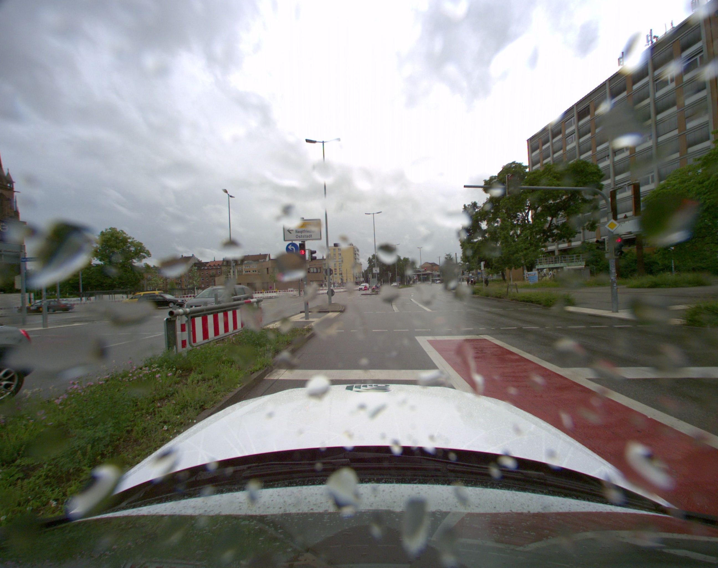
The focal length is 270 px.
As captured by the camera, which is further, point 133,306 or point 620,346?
point 133,306

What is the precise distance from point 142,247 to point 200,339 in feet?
306

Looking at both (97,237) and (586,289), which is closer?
(586,289)

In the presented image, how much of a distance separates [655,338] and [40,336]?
12345mm

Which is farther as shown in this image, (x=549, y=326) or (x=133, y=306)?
(x=133, y=306)

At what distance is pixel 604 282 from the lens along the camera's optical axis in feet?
89.0

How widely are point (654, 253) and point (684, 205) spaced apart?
2.35m

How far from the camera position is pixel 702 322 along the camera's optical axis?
7.72 meters

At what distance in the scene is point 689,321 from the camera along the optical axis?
806 centimetres

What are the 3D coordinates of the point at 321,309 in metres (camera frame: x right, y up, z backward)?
(-2.55, -1.59, -16.16)

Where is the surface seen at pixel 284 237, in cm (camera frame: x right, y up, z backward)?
(-358, 197, -1206)

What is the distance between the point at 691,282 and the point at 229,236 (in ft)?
134

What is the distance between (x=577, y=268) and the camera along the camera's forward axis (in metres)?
30.7

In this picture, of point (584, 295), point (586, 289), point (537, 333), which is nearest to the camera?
point (537, 333)

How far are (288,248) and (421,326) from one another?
22.3 ft

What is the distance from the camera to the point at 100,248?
75425 millimetres

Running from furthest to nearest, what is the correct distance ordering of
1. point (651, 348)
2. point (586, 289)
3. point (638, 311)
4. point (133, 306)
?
1. point (133, 306)
2. point (586, 289)
3. point (638, 311)
4. point (651, 348)

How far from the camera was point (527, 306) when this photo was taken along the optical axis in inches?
613

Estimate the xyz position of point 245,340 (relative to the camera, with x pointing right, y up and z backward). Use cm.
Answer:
(-303, -146, -686)

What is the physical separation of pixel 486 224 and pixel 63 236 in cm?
10173

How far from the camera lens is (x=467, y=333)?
7952 millimetres

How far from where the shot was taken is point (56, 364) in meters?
4.26

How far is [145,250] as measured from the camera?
7816cm
